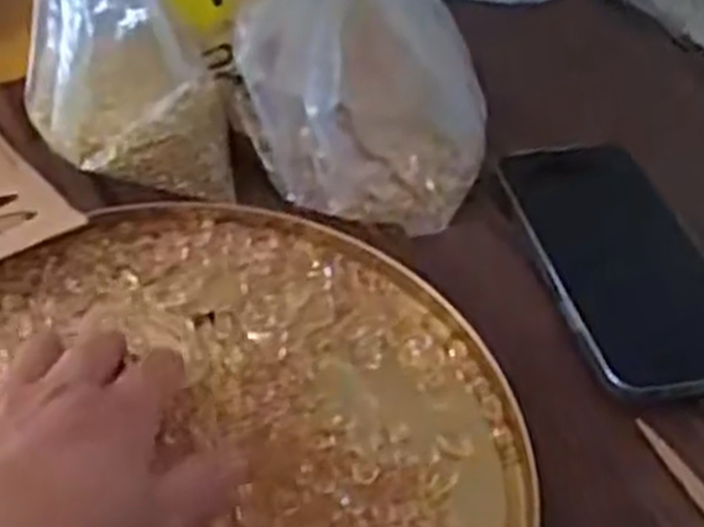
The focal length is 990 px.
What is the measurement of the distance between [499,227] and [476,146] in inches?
1.94

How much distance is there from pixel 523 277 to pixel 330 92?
12.5cm

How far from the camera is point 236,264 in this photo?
1.514ft

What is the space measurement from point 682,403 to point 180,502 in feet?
0.71

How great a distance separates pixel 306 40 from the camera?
0.47 metres

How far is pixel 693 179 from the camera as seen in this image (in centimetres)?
53.2

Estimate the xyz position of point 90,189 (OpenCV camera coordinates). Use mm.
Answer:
(-132, -37, 494)

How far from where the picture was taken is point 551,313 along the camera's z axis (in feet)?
1.49

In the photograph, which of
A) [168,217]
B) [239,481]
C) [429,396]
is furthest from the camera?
[168,217]

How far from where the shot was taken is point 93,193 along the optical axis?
1.617ft

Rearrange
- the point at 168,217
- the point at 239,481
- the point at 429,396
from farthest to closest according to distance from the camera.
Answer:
the point at 168,217
the point at 429,396
the point at 239,481

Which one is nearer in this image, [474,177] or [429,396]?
[429,396]

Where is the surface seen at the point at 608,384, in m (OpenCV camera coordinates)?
(0.109, 0.052, 0.426)

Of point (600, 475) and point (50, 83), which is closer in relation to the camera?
point (600, 475)

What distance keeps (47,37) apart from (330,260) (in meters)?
0.18

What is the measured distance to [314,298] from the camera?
0.45m

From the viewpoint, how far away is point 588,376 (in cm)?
43.0

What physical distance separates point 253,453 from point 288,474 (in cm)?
1.6

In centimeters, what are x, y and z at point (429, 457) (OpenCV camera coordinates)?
(3.2, 7.9, 40.1)

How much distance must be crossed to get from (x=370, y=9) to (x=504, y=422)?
0.679 ft

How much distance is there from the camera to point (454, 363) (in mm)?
434

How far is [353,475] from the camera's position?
383 mm

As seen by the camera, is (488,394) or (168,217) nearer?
(488,394)
